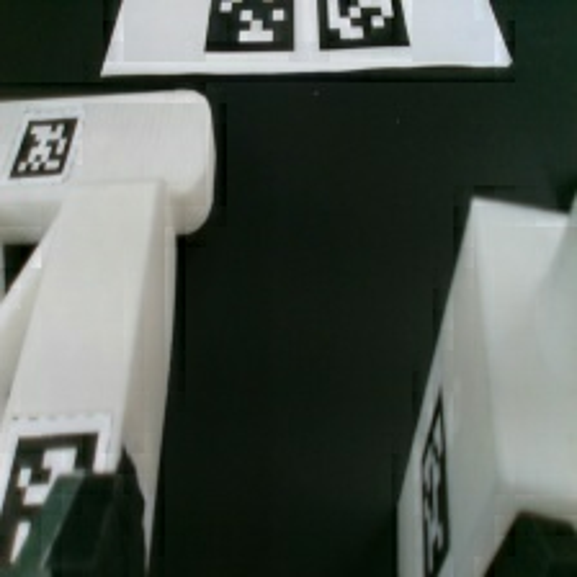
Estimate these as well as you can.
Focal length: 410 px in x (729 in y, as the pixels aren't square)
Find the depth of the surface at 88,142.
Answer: 15.6 centimetres
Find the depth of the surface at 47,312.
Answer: 11.5 centimetres
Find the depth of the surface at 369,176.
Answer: 17.9 centimetres
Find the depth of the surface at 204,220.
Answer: 15.8 centimetres
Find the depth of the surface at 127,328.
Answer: 11.3 centimetres
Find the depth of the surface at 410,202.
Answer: 17.2 centimetres
